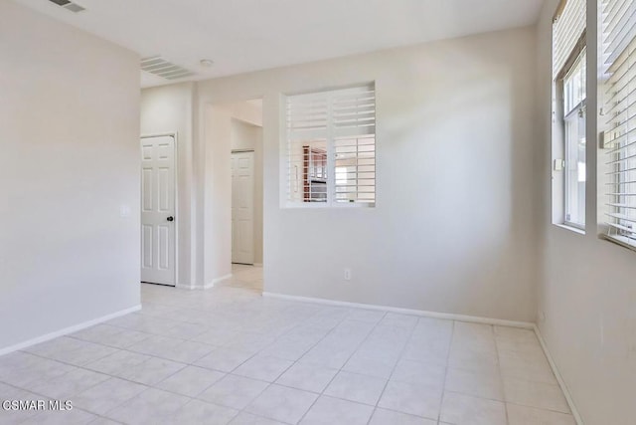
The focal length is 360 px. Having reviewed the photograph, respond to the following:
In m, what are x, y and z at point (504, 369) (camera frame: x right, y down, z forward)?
(1.28, 1.08, 2.47)

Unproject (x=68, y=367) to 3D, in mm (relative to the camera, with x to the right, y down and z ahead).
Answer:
(-1732, 1075, 2486)

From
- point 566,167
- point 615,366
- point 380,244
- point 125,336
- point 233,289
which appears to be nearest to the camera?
point 615,366

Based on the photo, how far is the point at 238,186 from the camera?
649cm

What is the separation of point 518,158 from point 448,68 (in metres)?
1.08

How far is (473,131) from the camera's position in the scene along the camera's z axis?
337cm

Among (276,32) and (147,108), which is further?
(147,108)

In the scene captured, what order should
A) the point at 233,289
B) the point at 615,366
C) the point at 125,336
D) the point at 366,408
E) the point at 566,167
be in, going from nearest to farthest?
1. the point at 615,366
2. the point at 366,408
3. the point at 566,167
4. the point at 125,336
5. the point at 233,289

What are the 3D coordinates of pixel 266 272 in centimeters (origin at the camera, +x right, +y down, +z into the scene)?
(-62, 72, 433)

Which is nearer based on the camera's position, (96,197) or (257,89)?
(96,197)

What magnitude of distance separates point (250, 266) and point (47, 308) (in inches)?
136

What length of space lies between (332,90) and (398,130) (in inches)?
37.4

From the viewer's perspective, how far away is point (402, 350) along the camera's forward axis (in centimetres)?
278

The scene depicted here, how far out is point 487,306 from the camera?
11.1 ft

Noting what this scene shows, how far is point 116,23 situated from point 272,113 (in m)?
1.71

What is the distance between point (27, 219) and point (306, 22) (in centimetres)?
280

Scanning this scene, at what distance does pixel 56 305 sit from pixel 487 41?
4483 millimetres

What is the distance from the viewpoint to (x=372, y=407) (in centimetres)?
202

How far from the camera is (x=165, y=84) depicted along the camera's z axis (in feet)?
15.5

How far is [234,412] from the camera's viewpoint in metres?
1.96

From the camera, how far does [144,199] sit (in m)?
4.96

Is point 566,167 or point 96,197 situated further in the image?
point 96,197

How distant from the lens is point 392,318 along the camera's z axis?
3520mm
